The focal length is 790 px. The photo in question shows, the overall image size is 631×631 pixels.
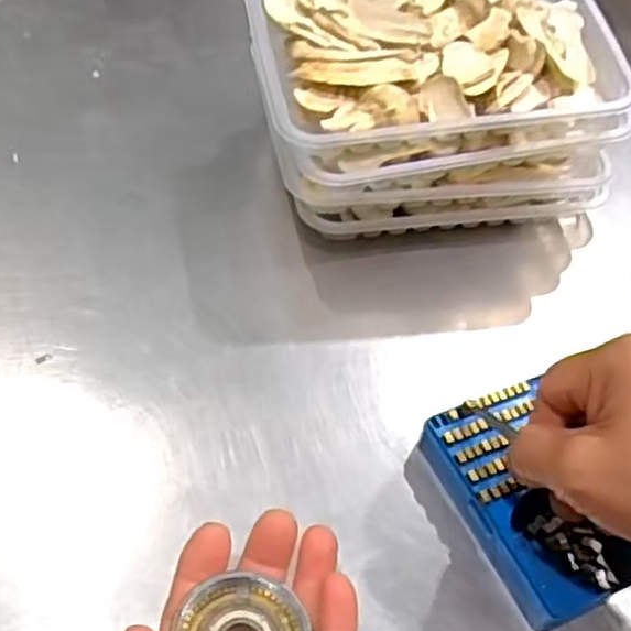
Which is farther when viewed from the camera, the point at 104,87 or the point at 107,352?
the point at 104,87

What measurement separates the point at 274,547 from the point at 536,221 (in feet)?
0.915

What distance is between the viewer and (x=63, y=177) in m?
0.471

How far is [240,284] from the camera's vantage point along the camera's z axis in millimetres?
430

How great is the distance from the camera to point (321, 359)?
40.1 cm

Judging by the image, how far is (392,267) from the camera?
0.449 m

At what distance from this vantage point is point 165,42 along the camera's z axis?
56.0 centimetres

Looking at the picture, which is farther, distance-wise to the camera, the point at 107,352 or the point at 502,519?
the point at 107,352

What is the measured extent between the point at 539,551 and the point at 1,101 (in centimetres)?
40.6

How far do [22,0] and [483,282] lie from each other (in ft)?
1.217

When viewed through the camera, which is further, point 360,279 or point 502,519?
point 360,279

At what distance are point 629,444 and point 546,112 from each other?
208mm

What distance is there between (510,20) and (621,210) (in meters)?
0.132

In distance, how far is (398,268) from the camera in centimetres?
45.0

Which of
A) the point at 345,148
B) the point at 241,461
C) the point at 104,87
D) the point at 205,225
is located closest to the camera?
the point at 241,461

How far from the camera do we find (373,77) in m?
0.408

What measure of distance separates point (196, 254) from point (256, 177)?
0.067 m

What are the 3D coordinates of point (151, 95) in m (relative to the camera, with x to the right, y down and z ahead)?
(-0.105, -0.137, 0.528)

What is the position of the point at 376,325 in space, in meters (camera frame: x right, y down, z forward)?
(0.032, 0.007, 0.422)

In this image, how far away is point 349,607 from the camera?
0.276m

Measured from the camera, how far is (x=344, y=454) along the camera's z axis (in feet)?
1.198

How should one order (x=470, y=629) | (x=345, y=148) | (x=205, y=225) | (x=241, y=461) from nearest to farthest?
(x=470, y=629) → (x=241, y=461) → (x=345, y=148) → (x=205, y=225)

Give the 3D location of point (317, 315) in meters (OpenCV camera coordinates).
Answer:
(0.001, 0.002, 0.420)
